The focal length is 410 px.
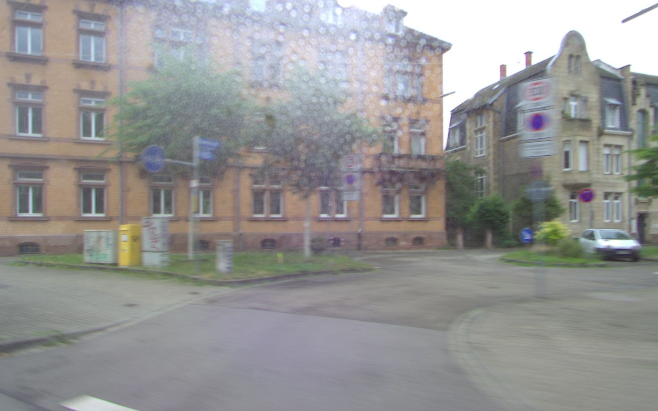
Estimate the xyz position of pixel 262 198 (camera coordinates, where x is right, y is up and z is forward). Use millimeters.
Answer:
(-4593, 447, 28629)

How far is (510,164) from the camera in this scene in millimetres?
34477

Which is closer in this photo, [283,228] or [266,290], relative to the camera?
[266,290]

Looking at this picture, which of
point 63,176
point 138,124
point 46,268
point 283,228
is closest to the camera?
point 138,124

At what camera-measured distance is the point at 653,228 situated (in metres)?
34.2

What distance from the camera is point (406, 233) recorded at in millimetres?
26290

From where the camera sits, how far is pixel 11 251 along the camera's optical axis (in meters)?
19.0

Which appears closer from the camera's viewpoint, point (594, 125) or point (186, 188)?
point (186, 188)

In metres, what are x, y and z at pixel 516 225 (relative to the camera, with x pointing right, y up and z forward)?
(15.00, -1.57, 33.65)

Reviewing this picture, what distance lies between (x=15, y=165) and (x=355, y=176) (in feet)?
54.4

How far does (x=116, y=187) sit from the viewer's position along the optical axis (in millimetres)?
20797

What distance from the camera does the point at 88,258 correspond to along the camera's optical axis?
43.3ft

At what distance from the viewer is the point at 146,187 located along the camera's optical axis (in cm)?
2116

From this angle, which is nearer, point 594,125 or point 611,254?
point 611,254

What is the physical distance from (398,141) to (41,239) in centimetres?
2027

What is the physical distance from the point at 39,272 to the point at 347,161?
390 inches

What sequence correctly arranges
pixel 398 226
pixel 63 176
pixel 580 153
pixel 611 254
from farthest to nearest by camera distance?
pixel 580 153 → pixel 398 226 → pixel 63 176 → pixel 611 254

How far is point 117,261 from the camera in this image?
42.3ft

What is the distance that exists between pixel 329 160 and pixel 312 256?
18.5 ft

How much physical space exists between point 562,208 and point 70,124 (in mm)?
31029

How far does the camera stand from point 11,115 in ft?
63.6

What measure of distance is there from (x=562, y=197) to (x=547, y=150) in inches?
1020

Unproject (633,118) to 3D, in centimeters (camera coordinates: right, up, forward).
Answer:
(2406, 659, 3386)
